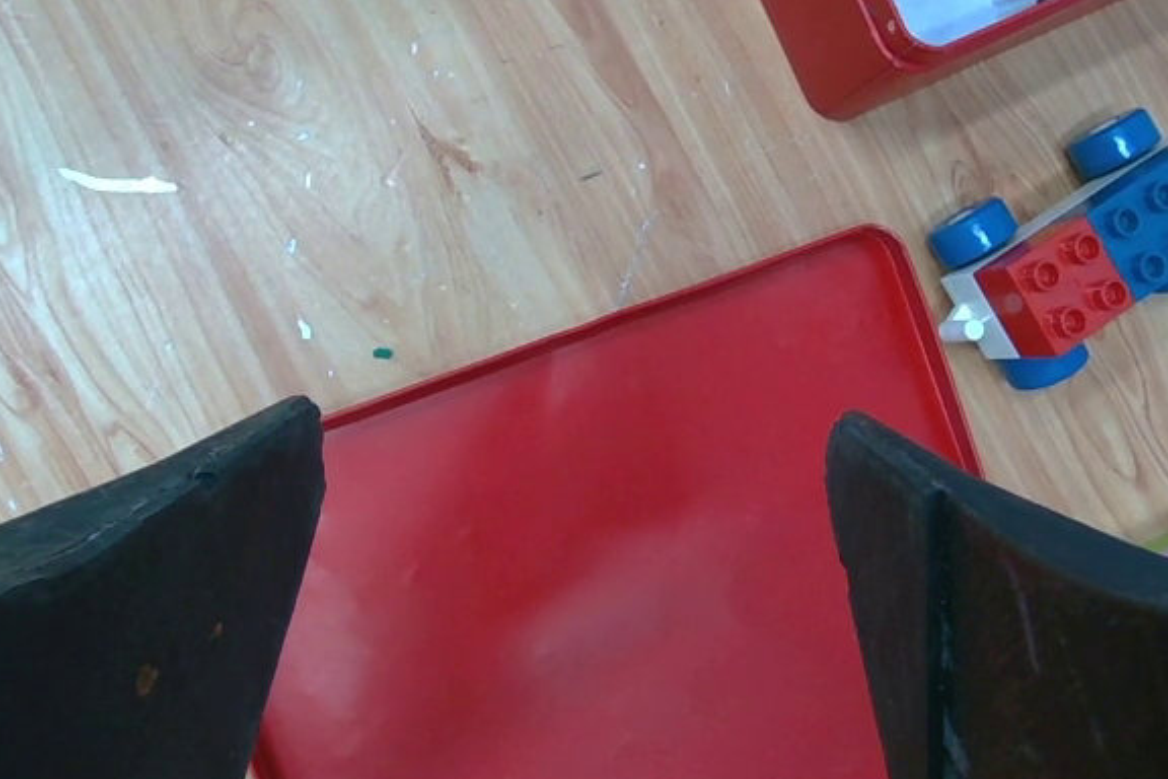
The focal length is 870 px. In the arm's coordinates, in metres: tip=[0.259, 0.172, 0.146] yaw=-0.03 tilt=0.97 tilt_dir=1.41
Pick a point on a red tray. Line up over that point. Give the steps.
Red tray: pixel (570, 635)
Where the gripper would land: (517, 407)
Gap right in the image ≈ 0.017 m
Gap up in the image ≈ -0.073 m
Image right, in the arm's axes = (cos(yaw), sin(yaw)) = (cos(-0.03), sin(-0.03)) = (1.000, -0.030)
Image up, in the arm's axes = (-sin(yaw), cos(yaw)) = (0.030, 1.000)
Move = gap right * image right + gap up * image up = 0.017 * (1.000, -0.030) + (-0.073) * (0.030, 1.000) = (0.015, -0.074) m
Goal = tip + move = (0.259, 0.172) + (0.015, -0.074) = (0.274, 0.098) m
Distance to move = sqrt(0.015^2 + (-0.074)^2) = 0.076 m
Lined up already (within 0.02 m)? 0.076 >= 0.02, so no
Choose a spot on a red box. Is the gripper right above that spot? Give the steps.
Red box: pixel (858, 57)
Where the gripper would land: (517, 407)
Gap right in the image ≈ 0.098 m
Gap up in the image ≈ 0.104 m
Image right, in the arm's axes = (cos(yaw), sin(yaw)) = (cos(-0.03), sin(-0.03)) = (1.000, -0.030)
Image up, in the arm's axes = (-sin(yaw), cos(yaw)) = (0.030, 1.000)
Move = gap right * image right + gap up * image up = 0.098 * (1.000, -0.030) + 0.104 * (0.030, 1.000) = (0.101, 0.101) m
Goal = tip + move = (0.259, 0.172) + (0.101, 0.101) = (0.360, 0.273) m
Distance to move = sqrt(0.101^2 + 0.101^2) = 0.143 m
Lined up (within 0.02 m)? 0.143 >= 0.02, so no
